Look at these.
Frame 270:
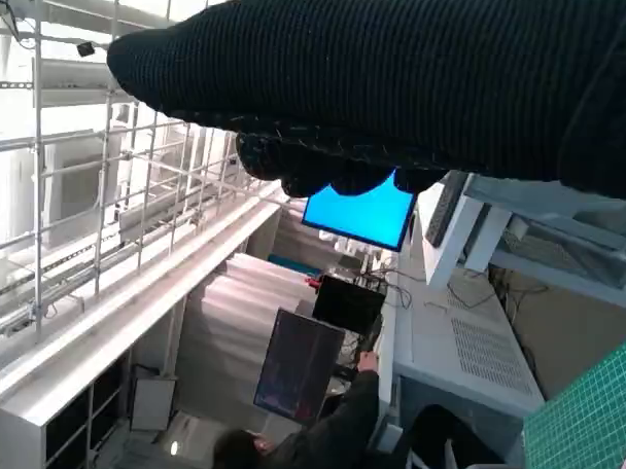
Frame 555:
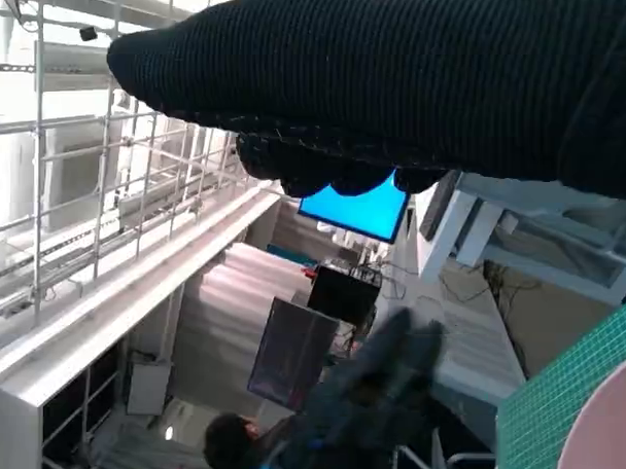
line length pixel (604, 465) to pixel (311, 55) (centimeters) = 29
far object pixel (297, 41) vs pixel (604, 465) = pixel (604, 465)
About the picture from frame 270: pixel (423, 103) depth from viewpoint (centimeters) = 6
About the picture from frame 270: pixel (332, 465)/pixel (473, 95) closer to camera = pixel (473, 95)
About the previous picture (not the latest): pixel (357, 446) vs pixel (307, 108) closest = pixel (307, 108)
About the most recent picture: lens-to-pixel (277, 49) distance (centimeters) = 6
